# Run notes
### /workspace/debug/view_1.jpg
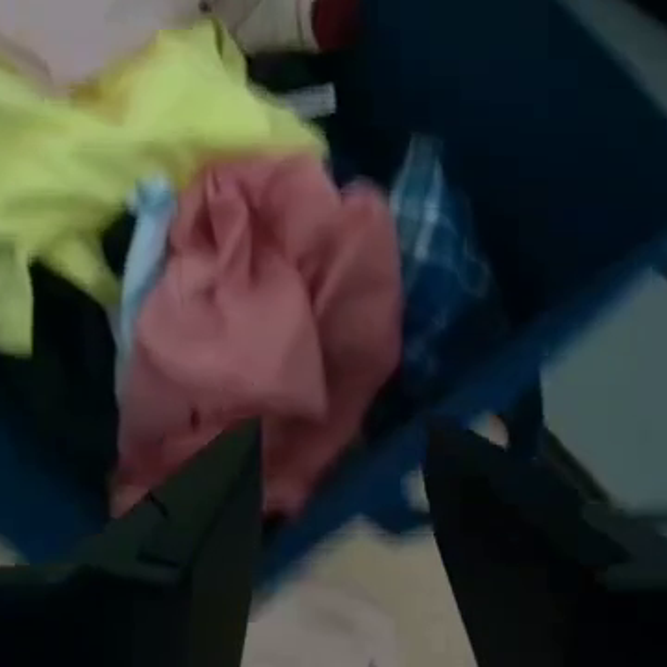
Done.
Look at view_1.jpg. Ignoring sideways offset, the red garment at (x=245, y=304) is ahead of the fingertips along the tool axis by 13.4 centimeters.
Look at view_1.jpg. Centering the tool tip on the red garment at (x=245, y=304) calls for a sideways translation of 2.7 centimeters left.
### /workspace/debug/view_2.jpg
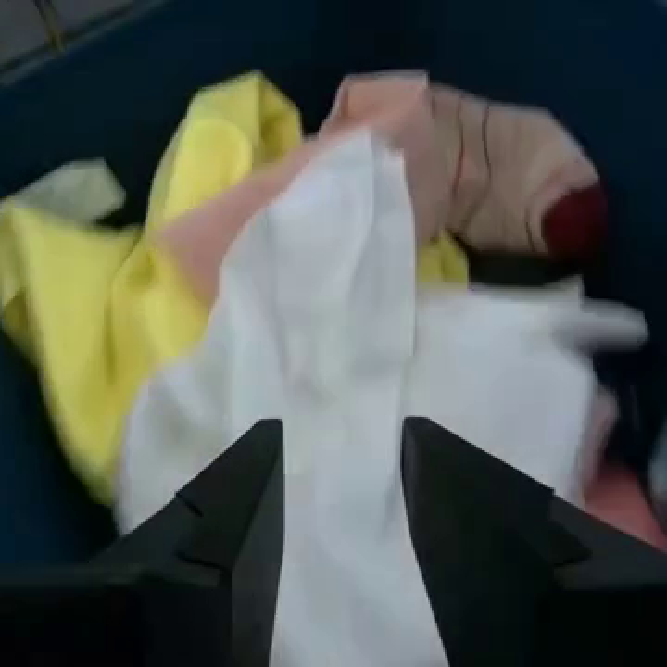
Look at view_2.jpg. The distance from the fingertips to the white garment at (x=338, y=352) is 10.2 centimeters.
